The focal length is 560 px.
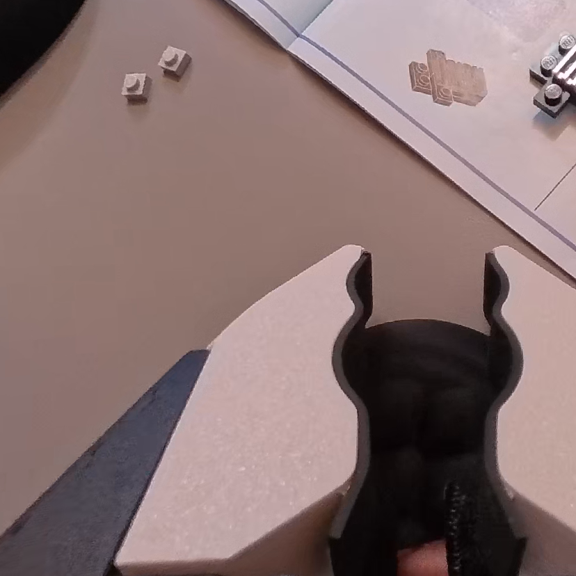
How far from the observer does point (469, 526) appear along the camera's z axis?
0.382 feet

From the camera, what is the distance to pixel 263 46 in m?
0.200

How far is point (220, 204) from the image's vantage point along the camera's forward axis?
190 millimetres

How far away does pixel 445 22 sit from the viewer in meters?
0.169

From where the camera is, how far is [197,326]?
0.600 ft

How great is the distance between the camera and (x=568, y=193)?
0.461 feet

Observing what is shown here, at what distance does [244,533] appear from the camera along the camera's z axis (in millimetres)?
69
